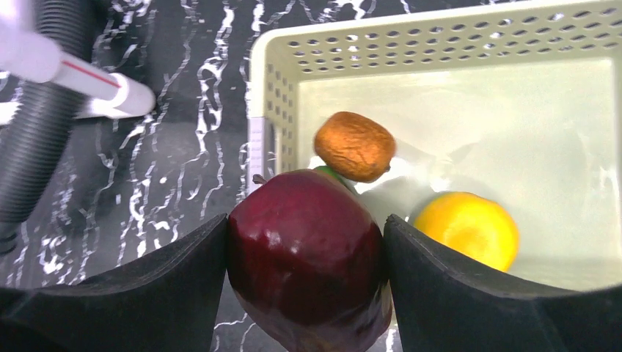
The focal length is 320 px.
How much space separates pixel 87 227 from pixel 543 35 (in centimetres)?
46.7

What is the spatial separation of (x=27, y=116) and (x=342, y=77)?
0.294 meters

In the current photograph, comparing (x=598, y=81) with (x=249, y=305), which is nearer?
(x=249, y=305)

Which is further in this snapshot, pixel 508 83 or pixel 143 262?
pixel 508 83

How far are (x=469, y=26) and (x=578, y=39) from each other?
9.0cm

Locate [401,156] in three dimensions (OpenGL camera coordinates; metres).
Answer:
(0.081, 0.021, -0.288)

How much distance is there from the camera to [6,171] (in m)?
0.292

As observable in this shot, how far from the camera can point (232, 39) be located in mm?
332

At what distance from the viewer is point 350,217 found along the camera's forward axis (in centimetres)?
12.5

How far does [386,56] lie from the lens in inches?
10.23

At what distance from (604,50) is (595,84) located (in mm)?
26

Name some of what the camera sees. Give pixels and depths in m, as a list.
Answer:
- yellow fruit [466, 228]: 0.225 m
- dark red apple [304, 257]: 0.114 m
- green basket [440, 37]: 0.233 m

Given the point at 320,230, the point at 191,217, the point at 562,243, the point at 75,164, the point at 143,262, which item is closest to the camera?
the point at 143,262

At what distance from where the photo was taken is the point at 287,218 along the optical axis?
0.391 ft

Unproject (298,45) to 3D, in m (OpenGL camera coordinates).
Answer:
(-0.010, 0.104, -0.246)

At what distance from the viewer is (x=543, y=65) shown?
0.875ft

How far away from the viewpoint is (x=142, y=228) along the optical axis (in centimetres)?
34.1

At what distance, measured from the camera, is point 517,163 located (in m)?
0.268
